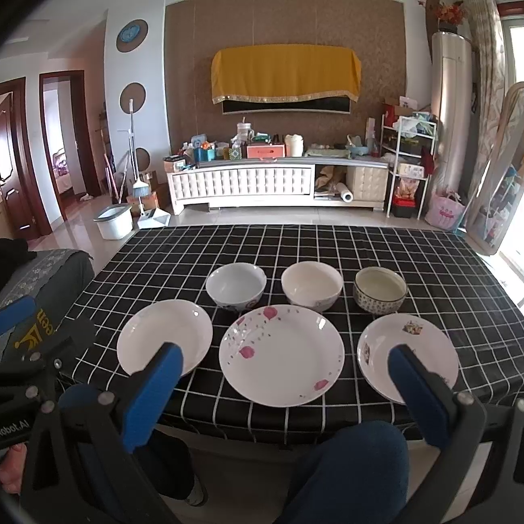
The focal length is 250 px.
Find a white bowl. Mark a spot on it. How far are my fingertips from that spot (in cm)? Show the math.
Where the fingertips would meet: pixel (286, 341), depth ~ 12.9 cm
White bowl: pixel (236, 285), depth ~ 49.4 cm
Ahead = object depth - fingertip depth = 49.4 - 12.9 = 36.5 cm
Right of the fingertips ~ -10.0 cm
Down from the fingertips ~ -1.2 cm
Distance = sqrt(ahead**2 + right**2 + down**2) = sqrt(36.5**2 + (-10.0)**2 + (-1.2)**2) = 37.9 cm
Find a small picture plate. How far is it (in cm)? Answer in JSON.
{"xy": [435, 350], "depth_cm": 36.0}
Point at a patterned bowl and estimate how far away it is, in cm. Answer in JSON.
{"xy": [380, 290], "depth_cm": 45.8}
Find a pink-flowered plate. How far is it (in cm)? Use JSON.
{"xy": [281, 355], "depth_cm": 38.7}
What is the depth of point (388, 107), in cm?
155.4
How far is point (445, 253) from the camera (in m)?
0.635
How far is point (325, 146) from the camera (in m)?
1.751
